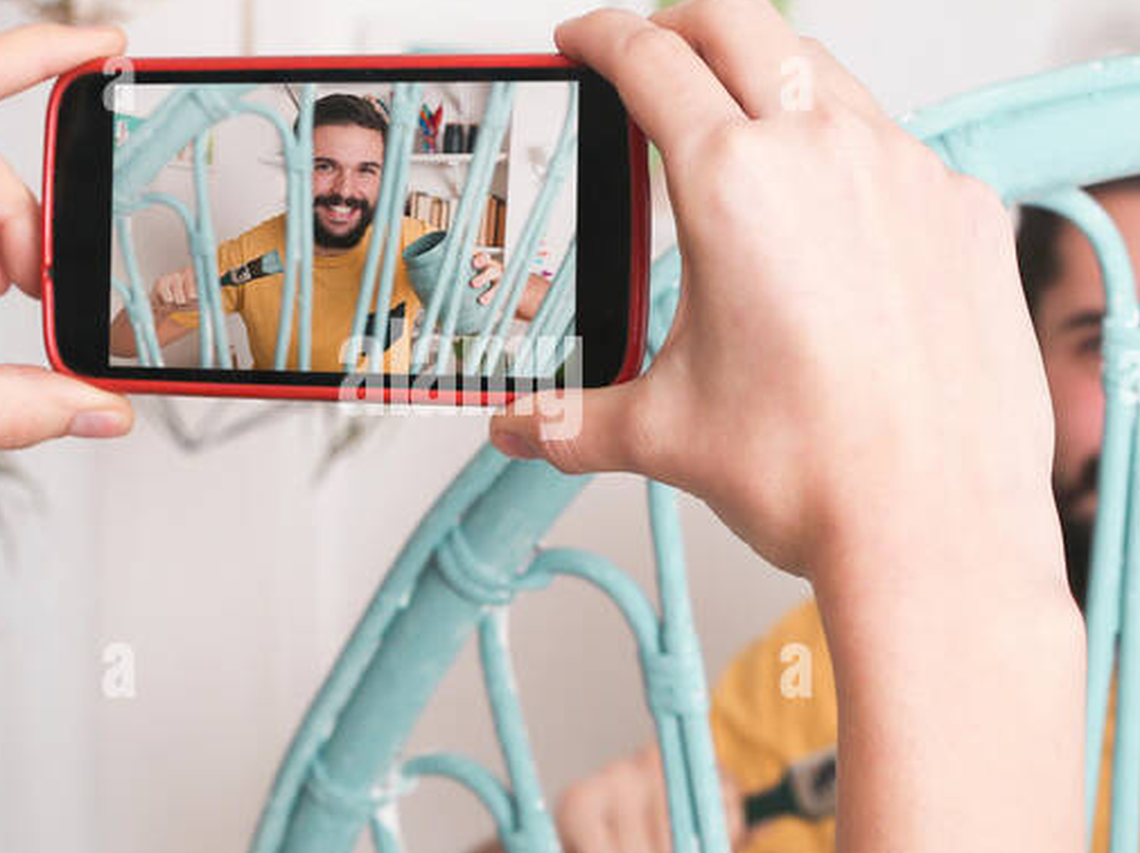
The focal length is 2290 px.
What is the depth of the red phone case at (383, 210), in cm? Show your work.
Opposite edges: (39, 229), (650, 229)
True size ≈ 15.8 cm
Size in pixels = 650 - 39 = 611 px
Depth = focal length × true size / size in pixels = 2290 × 15.8 / 611 = 59.2 cm
